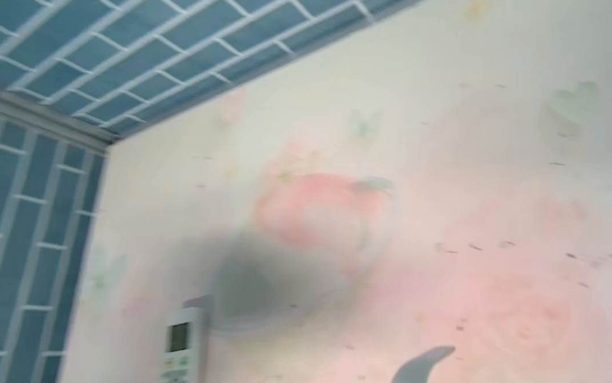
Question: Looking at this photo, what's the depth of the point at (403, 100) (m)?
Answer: I'd estimate 0.376 m.

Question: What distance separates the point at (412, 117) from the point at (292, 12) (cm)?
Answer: Around 21.4 cm, point to point.

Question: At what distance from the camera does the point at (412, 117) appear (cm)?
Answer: Close to 36.3 cm.

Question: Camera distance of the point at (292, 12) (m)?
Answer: The depth is 0.488 m.

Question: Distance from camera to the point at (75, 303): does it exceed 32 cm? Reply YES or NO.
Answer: YES.

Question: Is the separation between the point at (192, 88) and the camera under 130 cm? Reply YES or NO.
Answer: YES.

